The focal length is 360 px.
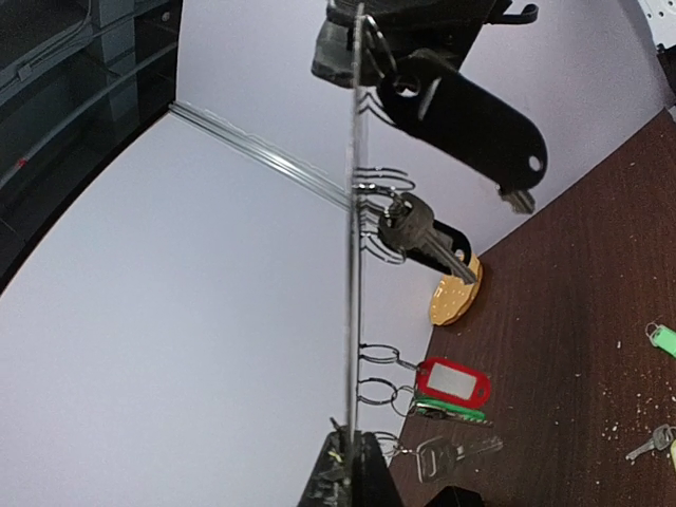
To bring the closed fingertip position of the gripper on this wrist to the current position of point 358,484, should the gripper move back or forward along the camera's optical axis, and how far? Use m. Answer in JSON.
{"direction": "back", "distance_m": 0.026}

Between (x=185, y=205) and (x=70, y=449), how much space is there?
0.608m

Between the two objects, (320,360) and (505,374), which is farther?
(320,360)

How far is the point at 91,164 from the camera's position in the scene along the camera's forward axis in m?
2.493

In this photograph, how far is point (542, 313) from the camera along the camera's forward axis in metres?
0.513

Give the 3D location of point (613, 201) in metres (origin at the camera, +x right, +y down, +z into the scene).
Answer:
(0.423, -0.100, 0.454)

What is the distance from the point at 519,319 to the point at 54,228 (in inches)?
39.56

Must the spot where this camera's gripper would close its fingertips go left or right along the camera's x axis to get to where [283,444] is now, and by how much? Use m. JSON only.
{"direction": "left", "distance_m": 0.130}

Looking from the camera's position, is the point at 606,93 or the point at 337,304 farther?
the point at 337,304

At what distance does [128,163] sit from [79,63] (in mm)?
2111

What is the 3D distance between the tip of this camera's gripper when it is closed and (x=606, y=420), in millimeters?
372

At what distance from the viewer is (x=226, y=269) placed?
2.507 ft

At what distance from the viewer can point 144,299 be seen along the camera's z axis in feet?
2.183

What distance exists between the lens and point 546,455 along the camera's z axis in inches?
13.72

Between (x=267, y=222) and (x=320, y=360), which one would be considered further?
(x=267, y=222)

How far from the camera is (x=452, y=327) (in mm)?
783

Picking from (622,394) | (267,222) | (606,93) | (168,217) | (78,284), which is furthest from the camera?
(267,222)

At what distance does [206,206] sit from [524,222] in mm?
739

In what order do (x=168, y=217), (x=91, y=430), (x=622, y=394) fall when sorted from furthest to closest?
(x=168, y=217)
(x=91, y=430)
(x=622, y=394)

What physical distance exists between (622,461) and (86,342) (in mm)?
877

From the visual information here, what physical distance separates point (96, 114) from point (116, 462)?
9.370 ft

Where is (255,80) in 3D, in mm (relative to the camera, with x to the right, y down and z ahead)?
(-219, -430, 742)

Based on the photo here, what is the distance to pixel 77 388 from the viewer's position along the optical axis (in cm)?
53.3

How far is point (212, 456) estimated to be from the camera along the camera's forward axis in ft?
1.913

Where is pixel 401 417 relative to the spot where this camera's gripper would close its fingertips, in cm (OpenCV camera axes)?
(12.0, 29.4, 65.1)

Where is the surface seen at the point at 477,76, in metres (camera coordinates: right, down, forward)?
(0.232, -0.334, 0.547)

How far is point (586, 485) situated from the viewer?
270mm
